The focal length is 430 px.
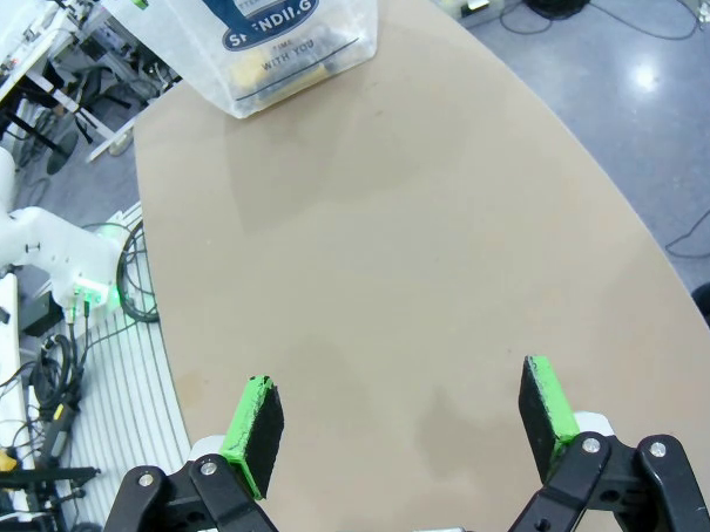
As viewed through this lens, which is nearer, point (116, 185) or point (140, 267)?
point (140, 267)

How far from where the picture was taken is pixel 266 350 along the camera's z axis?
0.489 meters

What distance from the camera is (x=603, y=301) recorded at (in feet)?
1.268

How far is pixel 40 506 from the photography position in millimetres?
635

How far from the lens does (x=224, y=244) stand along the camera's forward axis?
565mm

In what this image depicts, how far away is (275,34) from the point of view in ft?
1.726

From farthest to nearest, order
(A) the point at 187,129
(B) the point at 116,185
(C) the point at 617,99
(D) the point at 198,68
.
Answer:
1. (B) the point at 116,185
2. (C) the point at 617,99
3. (A) the point at 187,129
4. (D) the point at 198,68

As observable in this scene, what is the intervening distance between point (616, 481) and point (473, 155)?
0.463m

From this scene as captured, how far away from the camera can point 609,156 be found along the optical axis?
133.5 centimetres

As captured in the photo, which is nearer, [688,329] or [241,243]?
[688,329]

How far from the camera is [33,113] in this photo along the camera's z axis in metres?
2.561

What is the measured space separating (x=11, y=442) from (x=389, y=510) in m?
0.884

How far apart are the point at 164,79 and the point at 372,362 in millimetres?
2324

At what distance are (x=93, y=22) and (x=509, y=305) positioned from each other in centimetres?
231.0

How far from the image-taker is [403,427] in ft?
1.350

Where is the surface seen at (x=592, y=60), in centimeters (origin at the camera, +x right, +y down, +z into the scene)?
(101.4, -89.2, 148.4)

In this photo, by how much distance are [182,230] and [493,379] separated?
47.6 cm

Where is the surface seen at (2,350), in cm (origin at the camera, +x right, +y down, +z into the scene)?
(-89.2, 20.7, 79.9)

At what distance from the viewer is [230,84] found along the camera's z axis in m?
0.573

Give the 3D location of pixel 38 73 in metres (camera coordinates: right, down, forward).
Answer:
(-1.731, -1.073, 1.698)

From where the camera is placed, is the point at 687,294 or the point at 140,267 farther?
the point at 140,267

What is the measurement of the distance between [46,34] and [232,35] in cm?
196.8

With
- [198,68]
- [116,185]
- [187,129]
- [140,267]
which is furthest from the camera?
[116,185]
